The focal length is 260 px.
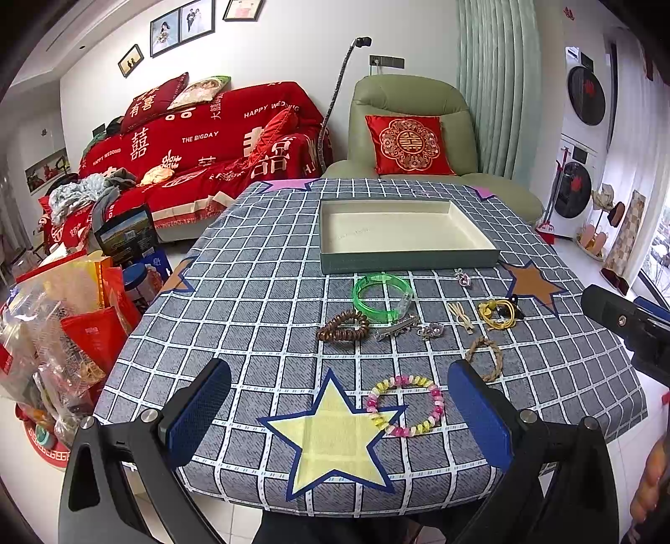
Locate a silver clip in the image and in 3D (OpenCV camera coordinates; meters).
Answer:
[396, 327], at (0.065, 0.046, 0.279)

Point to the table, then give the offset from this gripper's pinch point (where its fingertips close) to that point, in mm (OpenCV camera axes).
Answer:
(251, 268), offset (-132, -62, 250)

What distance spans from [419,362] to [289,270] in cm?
22.2

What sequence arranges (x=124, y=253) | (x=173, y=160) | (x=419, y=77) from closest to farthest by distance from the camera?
(x=124, y=253)
(x=419, y=77)
(x=173, y=160)

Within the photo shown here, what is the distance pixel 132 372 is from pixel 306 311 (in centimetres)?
23.7

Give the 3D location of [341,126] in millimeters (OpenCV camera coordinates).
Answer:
(28, -1154, 1610)

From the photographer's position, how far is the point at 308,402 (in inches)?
8.67

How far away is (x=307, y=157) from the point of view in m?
1.03

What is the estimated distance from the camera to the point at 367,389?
23.0 centimetres

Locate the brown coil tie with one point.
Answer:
(342,327)

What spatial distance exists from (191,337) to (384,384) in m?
0.23

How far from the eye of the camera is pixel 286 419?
20.6 centimetres

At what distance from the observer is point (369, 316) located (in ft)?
0.97

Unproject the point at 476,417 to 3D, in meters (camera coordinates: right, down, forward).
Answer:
(0.050, 0.048, 0.075)

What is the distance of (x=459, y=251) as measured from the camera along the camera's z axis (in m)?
0.35

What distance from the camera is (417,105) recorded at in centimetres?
115.6

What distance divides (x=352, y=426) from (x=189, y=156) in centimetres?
194.2

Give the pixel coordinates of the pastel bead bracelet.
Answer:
(404, 405)

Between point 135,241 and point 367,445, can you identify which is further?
point 135,241

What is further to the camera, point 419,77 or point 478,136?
point 478,136

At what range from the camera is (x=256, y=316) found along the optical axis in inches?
12.01
